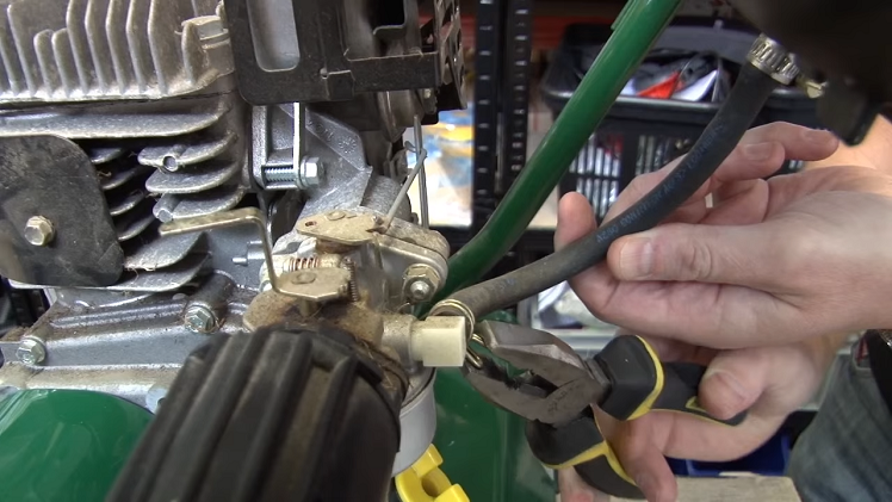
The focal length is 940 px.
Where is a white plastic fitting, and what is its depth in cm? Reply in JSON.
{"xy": [439, 341], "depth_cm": 35.9}
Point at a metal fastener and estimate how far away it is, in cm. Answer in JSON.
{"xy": [296, 173], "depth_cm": 42.5}
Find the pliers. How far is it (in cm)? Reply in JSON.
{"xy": [575, 390], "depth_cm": 43.8}
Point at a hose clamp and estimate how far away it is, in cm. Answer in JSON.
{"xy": [773, 60], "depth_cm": 37.0}
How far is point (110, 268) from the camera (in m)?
0.430
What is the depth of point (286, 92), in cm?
38.5
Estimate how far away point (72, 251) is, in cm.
42.8
